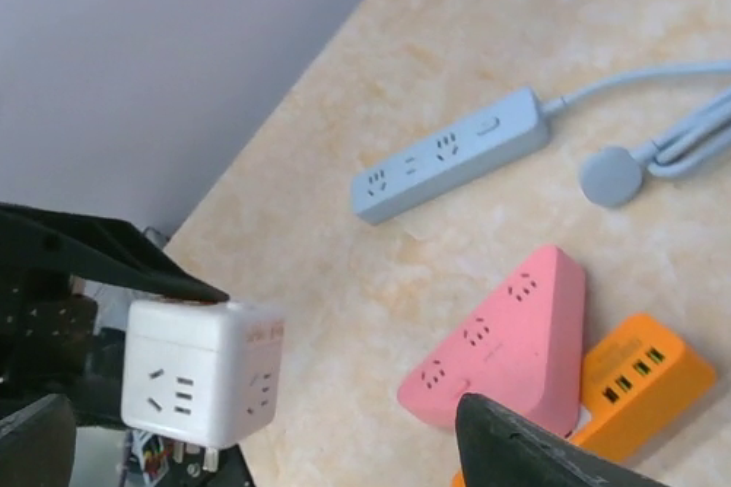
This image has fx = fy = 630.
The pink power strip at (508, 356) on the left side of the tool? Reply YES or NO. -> NO
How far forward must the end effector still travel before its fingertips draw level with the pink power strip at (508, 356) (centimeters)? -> 15.2 centimeters
